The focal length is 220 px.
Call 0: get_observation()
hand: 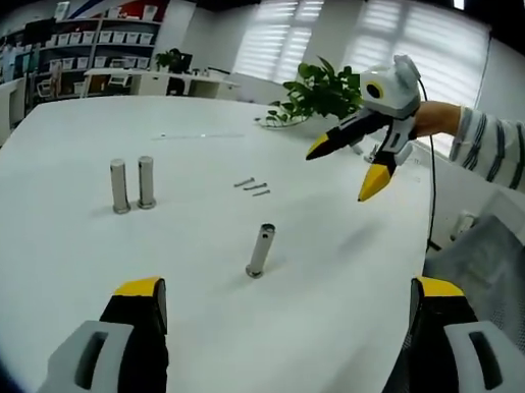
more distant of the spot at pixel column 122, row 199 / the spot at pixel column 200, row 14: spot at pixel column 200, row 14
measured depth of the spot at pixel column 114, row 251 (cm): 18.2
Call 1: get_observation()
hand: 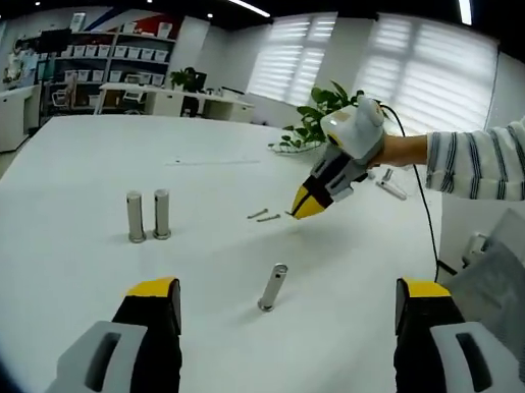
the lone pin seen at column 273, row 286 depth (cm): 19.7
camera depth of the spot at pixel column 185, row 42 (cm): 388.6
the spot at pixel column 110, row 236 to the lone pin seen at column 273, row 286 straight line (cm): 21.7
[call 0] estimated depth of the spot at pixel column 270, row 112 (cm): 80.1
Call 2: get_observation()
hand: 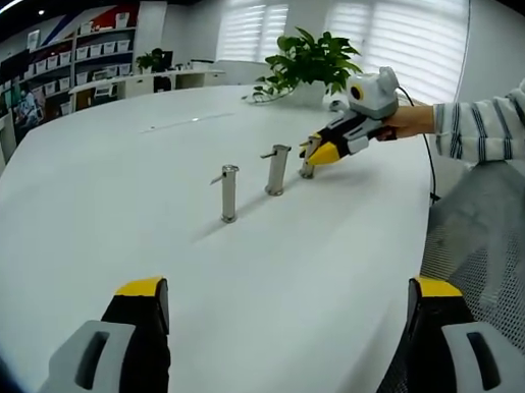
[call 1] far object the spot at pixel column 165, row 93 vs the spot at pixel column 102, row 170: spot at pixel column 165, row 93
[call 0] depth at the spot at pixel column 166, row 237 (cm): 22.5
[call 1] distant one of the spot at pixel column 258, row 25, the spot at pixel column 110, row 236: spot at pixel column 258, row 25
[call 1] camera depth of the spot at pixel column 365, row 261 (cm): 33.4
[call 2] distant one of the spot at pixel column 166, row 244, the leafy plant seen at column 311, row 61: leafy plant seen at column 311, row 61
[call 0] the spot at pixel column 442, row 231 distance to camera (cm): 172.1
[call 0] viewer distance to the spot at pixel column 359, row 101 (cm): 74.8
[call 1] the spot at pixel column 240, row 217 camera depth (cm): 36.6
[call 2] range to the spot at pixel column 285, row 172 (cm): 34.6
